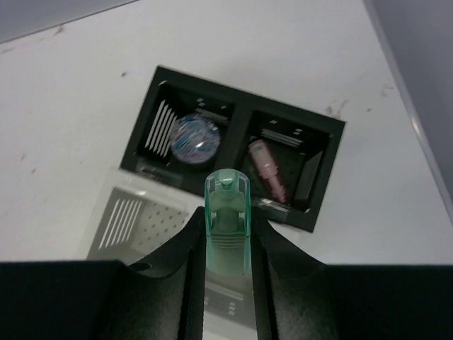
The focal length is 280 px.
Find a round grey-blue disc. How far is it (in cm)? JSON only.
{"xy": [195, 139], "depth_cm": 31.7}
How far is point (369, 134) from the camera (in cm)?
38.4
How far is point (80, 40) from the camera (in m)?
0.417
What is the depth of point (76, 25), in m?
0.420
